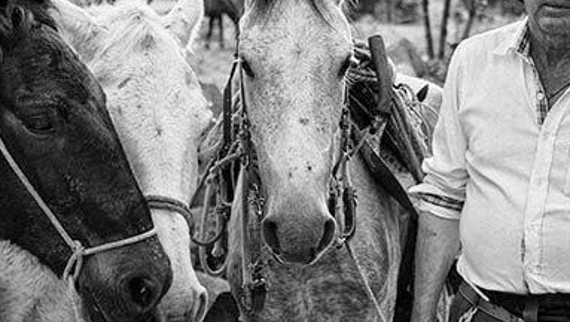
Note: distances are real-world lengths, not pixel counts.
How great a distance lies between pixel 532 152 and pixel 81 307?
1.22 m

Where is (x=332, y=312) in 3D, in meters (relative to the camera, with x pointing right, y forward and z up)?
(0.17, 3.06, -0.53)

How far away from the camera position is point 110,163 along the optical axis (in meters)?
1.97

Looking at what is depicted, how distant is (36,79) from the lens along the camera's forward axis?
1943mm

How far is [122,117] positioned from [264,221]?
0.51 m

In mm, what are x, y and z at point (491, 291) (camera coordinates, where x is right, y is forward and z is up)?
(574, 2441, -361)

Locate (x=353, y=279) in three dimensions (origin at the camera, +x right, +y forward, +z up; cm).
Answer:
(23, 301, -41)

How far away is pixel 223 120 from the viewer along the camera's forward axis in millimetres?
3125

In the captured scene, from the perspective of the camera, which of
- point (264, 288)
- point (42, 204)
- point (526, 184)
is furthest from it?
point (264, 288)

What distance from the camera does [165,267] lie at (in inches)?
79.8

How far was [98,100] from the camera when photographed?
6.67ft

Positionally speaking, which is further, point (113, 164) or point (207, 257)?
point (207, 257)

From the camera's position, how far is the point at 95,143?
76.9 inches

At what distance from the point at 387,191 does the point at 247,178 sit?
63 centimetres

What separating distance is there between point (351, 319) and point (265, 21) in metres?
1.09

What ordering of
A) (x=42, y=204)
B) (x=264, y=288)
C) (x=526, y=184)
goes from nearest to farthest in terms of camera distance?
(x=42, y=204), (x=526, y=184), (x=264, y=288)

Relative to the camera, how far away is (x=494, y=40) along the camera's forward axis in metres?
2.46

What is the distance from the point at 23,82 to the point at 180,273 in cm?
76

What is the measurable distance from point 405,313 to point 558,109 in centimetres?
146

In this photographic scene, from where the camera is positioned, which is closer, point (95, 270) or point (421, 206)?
point (95, 270)

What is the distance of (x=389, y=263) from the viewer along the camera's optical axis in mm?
3134

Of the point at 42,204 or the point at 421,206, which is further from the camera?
the point at 421,206

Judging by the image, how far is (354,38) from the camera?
3.49 meters
